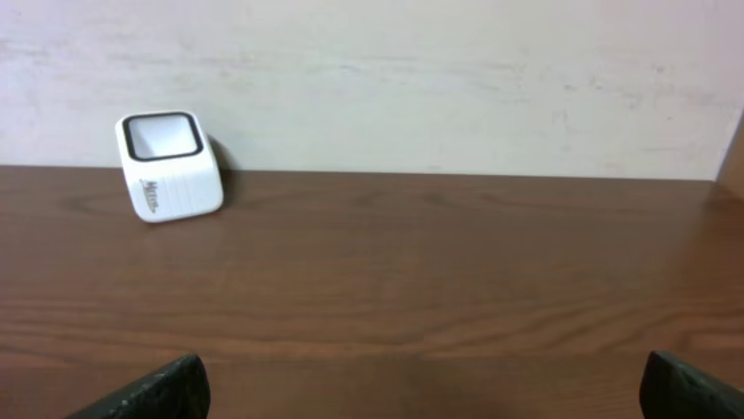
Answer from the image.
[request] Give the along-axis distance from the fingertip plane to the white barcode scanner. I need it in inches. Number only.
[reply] 14.0
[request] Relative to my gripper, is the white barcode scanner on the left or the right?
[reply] left
